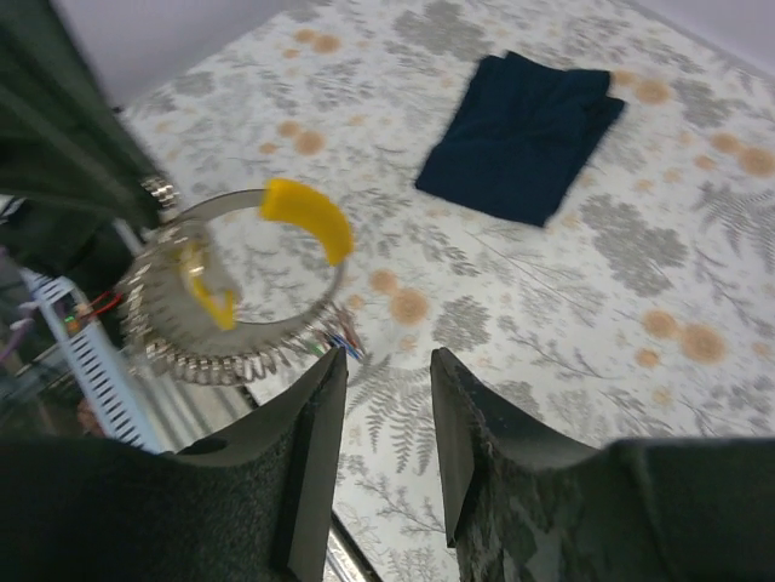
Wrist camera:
- forward distance from the gripper tips along the tool axis to the yellow tag at (x=310, y=218): 67 mm
- distance from fingertips to the threaded keys at (x=230, y=361): 73 mm
- lateral correction for the yellow tag at (x=310, y=218): Left by 33 mm
